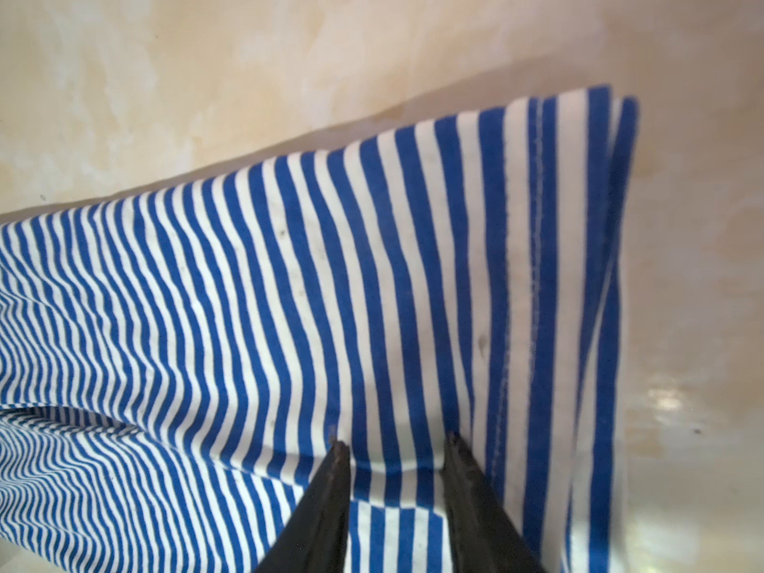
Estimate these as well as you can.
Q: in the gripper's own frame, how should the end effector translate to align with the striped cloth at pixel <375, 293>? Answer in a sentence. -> The move is 0.01 m to the left and 0.04 m up.
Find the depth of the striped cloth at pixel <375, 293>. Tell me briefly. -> 0.09 m.
